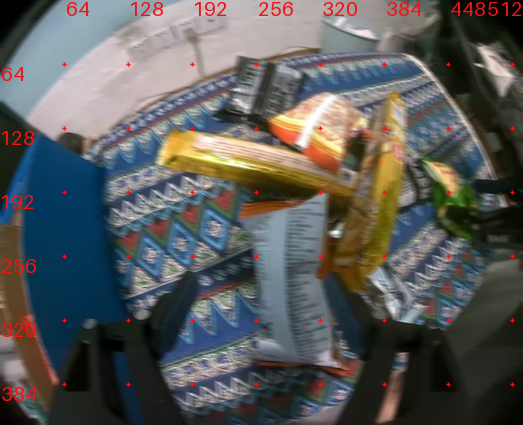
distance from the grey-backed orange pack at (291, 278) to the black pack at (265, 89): 18.8 cm
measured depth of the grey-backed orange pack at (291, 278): 12.8 cm
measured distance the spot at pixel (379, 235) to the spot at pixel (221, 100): 21.9 cm
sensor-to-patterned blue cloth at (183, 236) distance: 18.4 cm
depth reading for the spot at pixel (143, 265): 16.9 cm
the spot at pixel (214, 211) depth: 19.2 cm
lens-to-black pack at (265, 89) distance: 18.2 cm
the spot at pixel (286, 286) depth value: 12.4 cm
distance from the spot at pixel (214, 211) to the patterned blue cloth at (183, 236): 3.9 cm
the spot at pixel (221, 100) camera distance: 20.8 cm
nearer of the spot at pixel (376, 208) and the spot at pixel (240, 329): the spot at pixel (376, 208)
